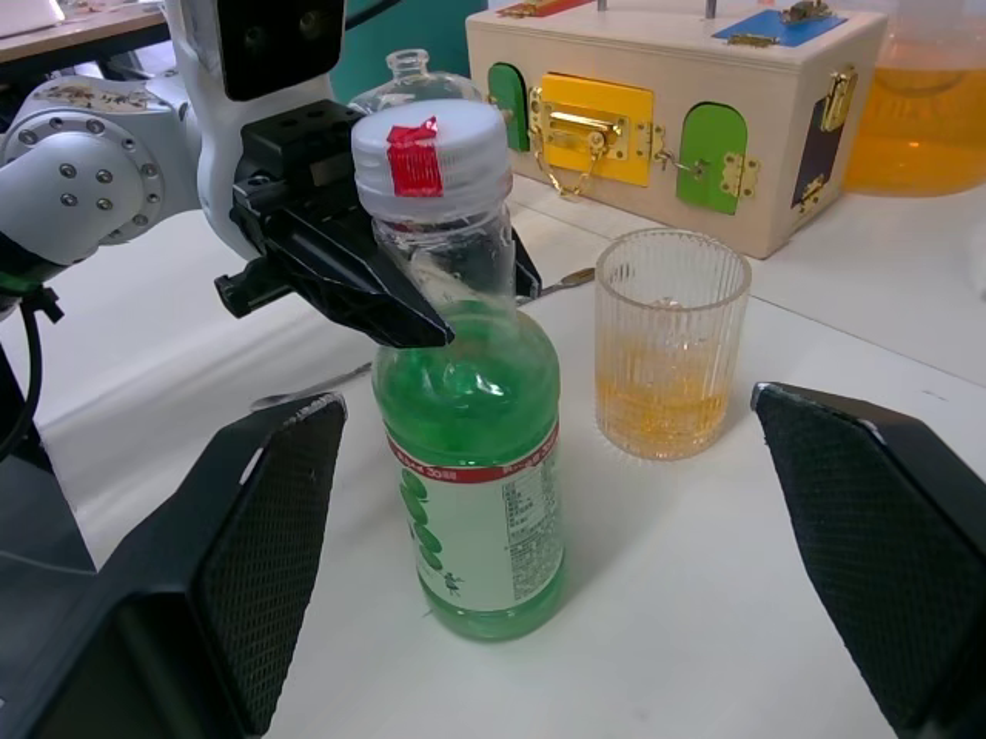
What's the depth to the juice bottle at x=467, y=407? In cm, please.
17.1 cm
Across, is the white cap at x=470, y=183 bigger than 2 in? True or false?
False
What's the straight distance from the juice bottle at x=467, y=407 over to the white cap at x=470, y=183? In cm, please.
6.4 cm
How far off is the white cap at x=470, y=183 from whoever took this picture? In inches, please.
5.3 in
